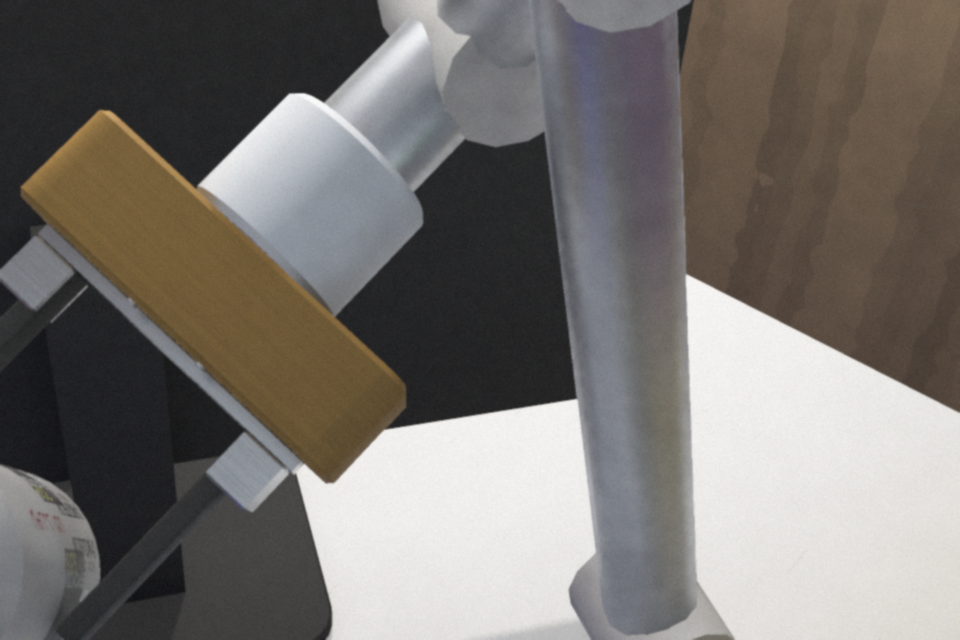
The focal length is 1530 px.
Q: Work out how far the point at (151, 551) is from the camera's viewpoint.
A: 54.7cm
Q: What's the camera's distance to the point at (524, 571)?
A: 95.4cm
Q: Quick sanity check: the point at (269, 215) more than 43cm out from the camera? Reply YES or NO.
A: YES
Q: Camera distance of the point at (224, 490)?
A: 54.8cm
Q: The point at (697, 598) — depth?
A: 77.2cm
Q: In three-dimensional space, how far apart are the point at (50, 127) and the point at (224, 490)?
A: 23.8cm
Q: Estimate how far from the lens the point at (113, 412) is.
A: 79.6cm
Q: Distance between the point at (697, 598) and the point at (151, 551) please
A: 32.5cm
